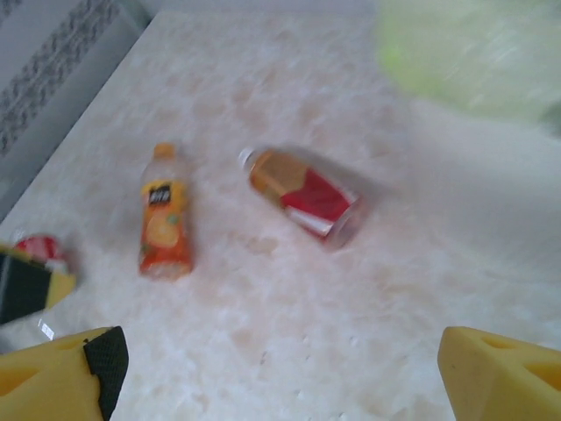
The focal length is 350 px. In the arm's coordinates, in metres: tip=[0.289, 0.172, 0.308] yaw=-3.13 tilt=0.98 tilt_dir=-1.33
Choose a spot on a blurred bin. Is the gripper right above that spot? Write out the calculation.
Blurred bin: pixel (473, 53)
Spot straight below the gripper: (374, 384)
Gap right in the image ~ 0.076 m
Gap up in the image ~ 0.110 m
Image right, in the arm's axes = (cos(yaw), sin(yaw)) = (cos(-3.13), sin(-3.13)) = (-1.000, -0.012)
Image up, in the arm's axes = (-sin(yaw), cos(yaw)) = (0.012, -1.000)
Move = gap right * image right + gap up * image up = 0.076 * (-1.000, -0.012) + 0.110 * (0.012, -1.000) = (-0.075, -0.111) m
New position = tip + move = (0.289, 0.172) + (-0.075, -0.111) = (0.214, 0.061) m
Length of the move = sqrt((-0.075)**2 + (-0.111)**2) = 0.134 m
Lined up (within 0.02 m)? 0.134 >= 0.02, so no
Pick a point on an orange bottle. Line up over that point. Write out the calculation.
Orange bottle: pixel (164, 230)
Spot straight below the gripper: (374, 384)
Gap right in the image ~ -0.230 m
Gap up in the image ~ 0.175 m
Image right, in the arm's axes = (cos(yaw), sin(yaw)) = (cos(-3.13), sin(-3.13)) = (-1.000, -0.012)
Image up, in the arm's axes = (-sin(yaw), cos(yaw)) = (0.012, -1.000)
Move = gap right * image right + gap up * image up = -0.230 * (-1.000, -0.012) + 0.175 * (0.012, -1.000) = (0.232, -0.172) m
New position = tip + move = (0.289, 0.172) + (0.232, -0.172) = (0.521, 0.000) m
Length of the move = sqrt(0.232**2 + (-0.172)**2) = 0.289 m
Lined up before moving (within 0.02 m)? 0.289 >= 0.02, so no
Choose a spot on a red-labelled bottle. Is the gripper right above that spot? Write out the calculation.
Red-labelled bottle: pixel (302, 193)
Spot straight below the gripper: (374, 384)
Gap right in the image ~ -0.049 m
Gap up in the image ~ 0.191 m
Image right, in the arm's axes = (cos(yaw), sin(yaw)) = (cos(-3.13), sin(-3.13)) = (-1.000, -0.012)
Image up, in the arm's axes = (-sin(yaw), cos(yaw)) = (0.012, -1.000)
Move = gap right * image right + gap up * image up = -0.049 * (-1.000, -0.012) + 0.191 * (0.012, -1.000) = (0.051, -0.190) m
New position = tip + move = (0.289, 0.172) + (0.051, -0.190) = (0.340, -0.018) m
Length of the move = sqrt(0.051**2 + (-0.190)**2) = 0.197 m
Lined up (within 0.02 m)? 0.197 >= 0.02, so no
